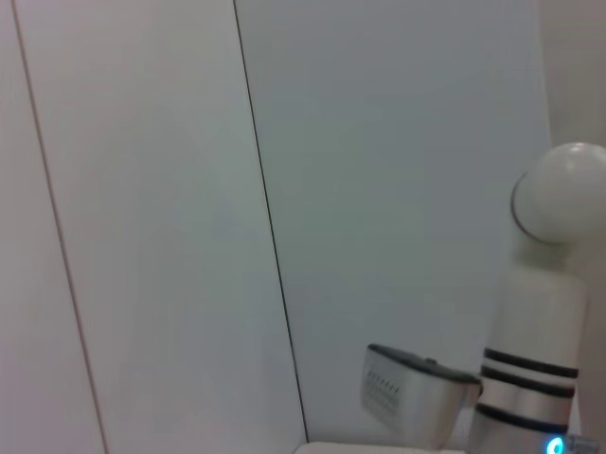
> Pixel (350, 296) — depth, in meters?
0.802
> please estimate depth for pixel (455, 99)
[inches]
28.2
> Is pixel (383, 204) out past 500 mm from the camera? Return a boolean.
True
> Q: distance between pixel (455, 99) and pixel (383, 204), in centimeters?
15.9
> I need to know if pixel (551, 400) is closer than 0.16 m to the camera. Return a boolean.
False
